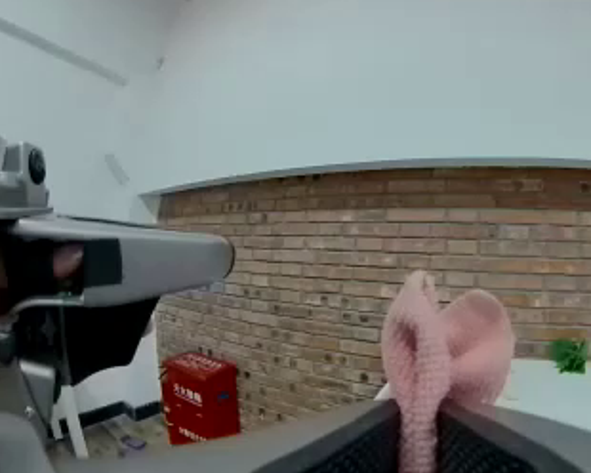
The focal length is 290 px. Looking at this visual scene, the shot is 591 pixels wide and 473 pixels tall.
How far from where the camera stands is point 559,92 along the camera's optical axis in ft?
1.96

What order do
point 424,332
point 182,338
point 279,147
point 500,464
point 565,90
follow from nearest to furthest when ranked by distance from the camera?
1. point 500,464
2. point 424,332
3. point 565,90
4. point 279,147
5. point 182,338

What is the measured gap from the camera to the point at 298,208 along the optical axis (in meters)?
1.31

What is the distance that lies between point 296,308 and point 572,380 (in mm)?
1076

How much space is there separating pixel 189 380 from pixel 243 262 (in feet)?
2.05

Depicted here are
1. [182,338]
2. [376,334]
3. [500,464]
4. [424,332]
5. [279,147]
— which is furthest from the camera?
[182,338]

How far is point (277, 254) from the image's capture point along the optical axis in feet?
4.45

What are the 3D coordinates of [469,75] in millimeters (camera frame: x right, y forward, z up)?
(537, 782, 572)

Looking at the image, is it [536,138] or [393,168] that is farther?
[393,168]

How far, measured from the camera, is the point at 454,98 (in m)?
0.81

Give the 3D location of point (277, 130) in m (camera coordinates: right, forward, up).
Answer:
(-0.091, 1.234, 0.438)

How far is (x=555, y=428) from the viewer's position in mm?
49

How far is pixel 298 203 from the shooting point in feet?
4.32

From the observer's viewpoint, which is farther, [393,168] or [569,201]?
[393,168]

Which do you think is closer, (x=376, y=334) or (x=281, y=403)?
(x=376, y=334)

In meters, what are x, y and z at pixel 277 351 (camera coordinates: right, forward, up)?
(-0.103, 1.314, -0.518)

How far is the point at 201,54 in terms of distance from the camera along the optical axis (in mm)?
1684

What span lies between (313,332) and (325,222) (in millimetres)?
467

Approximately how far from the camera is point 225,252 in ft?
0.62

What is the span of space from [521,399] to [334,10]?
1627 millimetres

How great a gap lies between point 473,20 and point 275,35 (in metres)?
0.93

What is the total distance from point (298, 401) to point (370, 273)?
2.258ft

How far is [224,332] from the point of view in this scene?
1533mm
